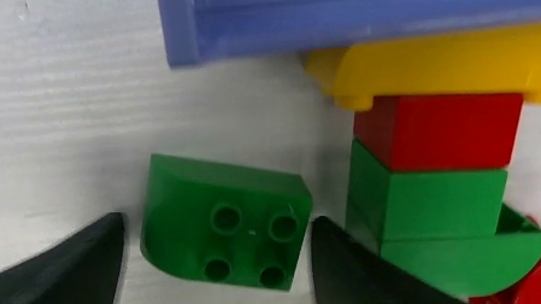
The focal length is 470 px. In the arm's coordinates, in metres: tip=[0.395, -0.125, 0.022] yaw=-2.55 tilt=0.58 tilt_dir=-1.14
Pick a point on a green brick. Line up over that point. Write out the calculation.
Green brick: at (221, 223)
Spot straight below the gripper: (214, 225)
Error right in the image ≈ 0.001 m
Error up in the image ≈ 0.008 m
Image right, in the arm's axes = (cos(yaw), sin(yaw)) = (cos(-2.55), sin(-2.55)) = (-0.830, -0.558)
Image up, in the arm's axes = (-sin(yaw), cos(yaw)) = (0.558, -0.830)
Move = error right × image right + error up × image up = 0.001 × (-0.830, -0.558) + 0.008 × (0.558, -0.830) = (0.004, -0.007) m
Goal = tip + move = (0.395, -0.125) + (0.004, -0.007) = (0.399, -0.132) m
Length of the move = √(0.004² + (-0.007)²) = 0.008 m
Lined up before the move (within 0.02 m)? 0.008 < 0.02, so yes
